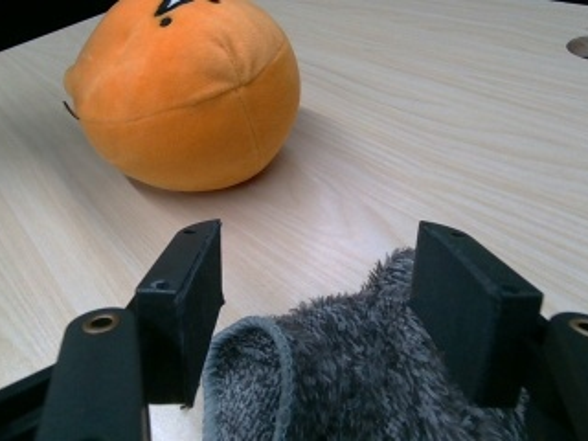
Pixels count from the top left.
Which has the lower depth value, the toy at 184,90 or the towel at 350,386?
The towel.
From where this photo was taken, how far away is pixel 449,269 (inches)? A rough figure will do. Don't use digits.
Three inches.
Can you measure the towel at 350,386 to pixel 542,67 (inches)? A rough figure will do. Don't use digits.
Twelve inches.
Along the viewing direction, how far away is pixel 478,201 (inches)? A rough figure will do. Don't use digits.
Nine inches.
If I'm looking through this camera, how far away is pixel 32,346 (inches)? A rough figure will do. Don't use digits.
Seven inches.
